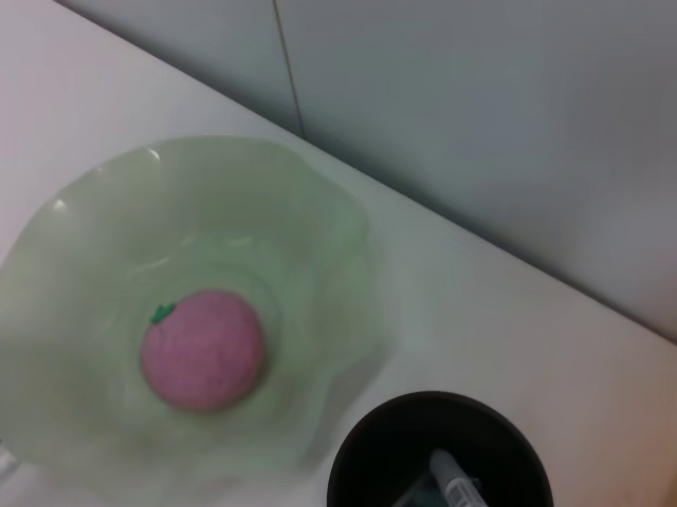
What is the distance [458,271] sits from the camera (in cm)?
40.1

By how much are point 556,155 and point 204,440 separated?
0.244 metres

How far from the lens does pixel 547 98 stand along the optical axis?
0.992ft

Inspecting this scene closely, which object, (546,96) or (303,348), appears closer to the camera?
(546,96)

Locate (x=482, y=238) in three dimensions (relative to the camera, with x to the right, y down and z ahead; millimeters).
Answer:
(92, -11, 428)

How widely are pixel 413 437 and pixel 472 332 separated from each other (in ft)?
0.383

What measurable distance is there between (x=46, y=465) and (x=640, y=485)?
30.2cm

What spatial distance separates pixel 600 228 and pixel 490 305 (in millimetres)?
79

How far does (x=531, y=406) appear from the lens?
356 millimetres

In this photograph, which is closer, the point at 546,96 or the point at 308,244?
the point at 546,96

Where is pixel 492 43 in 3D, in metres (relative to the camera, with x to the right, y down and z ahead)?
(0.068, -0.098, 0.299)

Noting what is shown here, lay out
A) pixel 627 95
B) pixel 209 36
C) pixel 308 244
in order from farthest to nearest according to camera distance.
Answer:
pixel 209 36 > pixel 308 244 > pixel 627 95

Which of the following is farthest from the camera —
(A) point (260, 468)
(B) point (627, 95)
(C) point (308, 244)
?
(C) point (308, 244)

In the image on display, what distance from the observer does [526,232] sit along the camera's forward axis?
15.43 inches

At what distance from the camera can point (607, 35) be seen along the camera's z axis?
259mm

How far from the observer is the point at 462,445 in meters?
0.278

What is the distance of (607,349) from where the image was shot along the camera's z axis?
369mm

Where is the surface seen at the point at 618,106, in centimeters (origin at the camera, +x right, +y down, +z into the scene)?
(11.8, -6.5, 28.0)

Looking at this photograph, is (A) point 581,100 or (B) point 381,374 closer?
(A) point 581,100

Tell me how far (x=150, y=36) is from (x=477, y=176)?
30.2 centimetres

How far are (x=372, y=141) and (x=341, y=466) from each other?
0.793 feet

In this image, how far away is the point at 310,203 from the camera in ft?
1.259

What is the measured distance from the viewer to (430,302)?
15.42 inches
